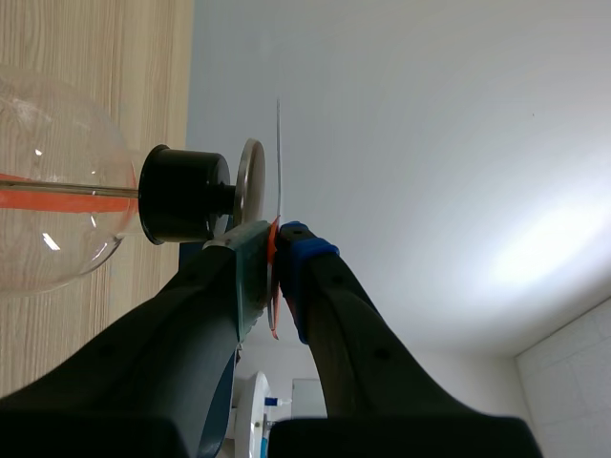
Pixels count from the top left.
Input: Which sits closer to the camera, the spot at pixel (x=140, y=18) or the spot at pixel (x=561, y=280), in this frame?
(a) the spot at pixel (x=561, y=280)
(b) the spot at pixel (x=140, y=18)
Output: (b)
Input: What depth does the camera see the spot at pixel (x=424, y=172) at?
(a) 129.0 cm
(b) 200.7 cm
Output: (a)
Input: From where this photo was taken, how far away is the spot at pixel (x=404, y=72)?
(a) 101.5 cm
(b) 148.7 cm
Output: (a)
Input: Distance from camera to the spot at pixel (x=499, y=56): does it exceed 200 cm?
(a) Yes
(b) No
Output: (b)
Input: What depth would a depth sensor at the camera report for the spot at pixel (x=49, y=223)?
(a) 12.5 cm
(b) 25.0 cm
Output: (a)
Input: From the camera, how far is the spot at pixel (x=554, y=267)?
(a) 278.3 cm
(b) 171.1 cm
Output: (b)
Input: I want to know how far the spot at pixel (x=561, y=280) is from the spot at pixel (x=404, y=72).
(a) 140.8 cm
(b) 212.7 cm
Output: (a)
